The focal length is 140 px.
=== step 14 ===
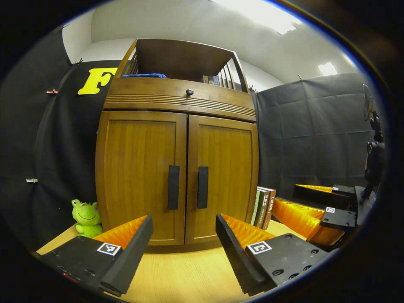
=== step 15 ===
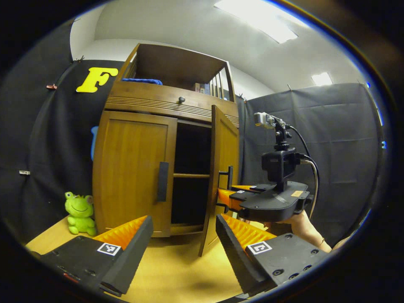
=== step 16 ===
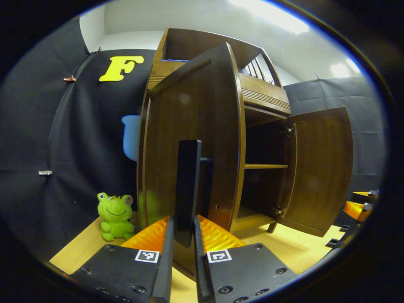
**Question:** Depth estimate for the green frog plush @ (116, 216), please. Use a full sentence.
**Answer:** The depth of the green frog plush @ (116, 216) is 14.5 in.

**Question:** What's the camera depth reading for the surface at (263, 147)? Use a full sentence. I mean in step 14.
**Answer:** From the lens, the surface at (263, 147) is about 48.7 in away.

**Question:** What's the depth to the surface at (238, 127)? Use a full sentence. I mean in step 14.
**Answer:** The range from the camera to the surface at (238, 127) is 19.1 in.

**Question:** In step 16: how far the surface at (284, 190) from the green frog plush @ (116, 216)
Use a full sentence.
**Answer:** The distance of the surface at (284, 190) from the green frog plush @ (116, 216) is about 26.9 in.

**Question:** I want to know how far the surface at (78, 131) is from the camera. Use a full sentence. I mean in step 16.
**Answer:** The picture puts the surface at (78, 131) at a depth of 22.3 in.

